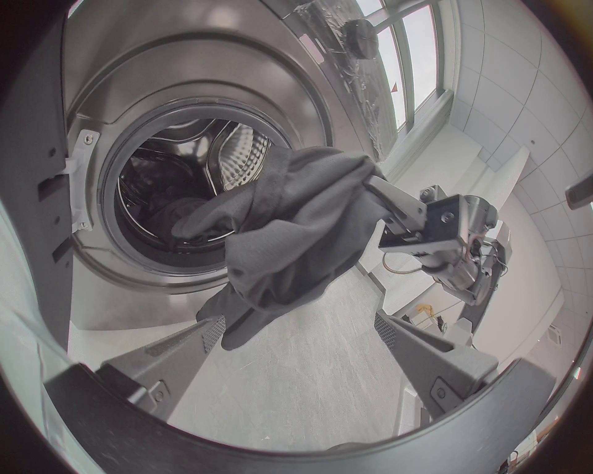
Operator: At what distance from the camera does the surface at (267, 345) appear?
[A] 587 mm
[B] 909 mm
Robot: [A] 587 mm
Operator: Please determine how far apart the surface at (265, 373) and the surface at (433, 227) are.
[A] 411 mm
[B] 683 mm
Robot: [B] 683 mm
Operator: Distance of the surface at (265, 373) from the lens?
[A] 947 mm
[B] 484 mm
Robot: [B] 484 mm
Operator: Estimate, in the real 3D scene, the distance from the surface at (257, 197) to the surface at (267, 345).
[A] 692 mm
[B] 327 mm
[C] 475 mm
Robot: [A] 692 mm
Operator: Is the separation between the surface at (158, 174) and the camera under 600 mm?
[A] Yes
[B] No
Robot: [A] Yes
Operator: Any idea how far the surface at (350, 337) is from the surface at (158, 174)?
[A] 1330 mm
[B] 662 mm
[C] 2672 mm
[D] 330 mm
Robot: [A] 1330 mm
